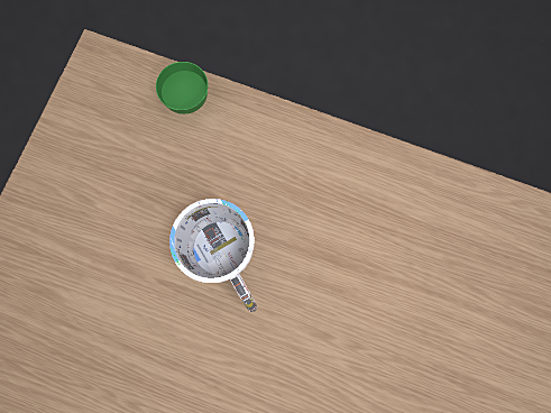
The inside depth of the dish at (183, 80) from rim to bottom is 17 mm.
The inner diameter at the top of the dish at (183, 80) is 63 mm.
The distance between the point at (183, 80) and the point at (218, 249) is 222 mm.
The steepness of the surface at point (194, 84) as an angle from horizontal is 0 degrees.
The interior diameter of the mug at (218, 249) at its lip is 74 mm.
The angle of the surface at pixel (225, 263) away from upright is 90 degrees.
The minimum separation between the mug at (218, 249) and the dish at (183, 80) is 135 mm.
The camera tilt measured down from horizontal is 79 degrees.
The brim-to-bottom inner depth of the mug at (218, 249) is 87 mm.
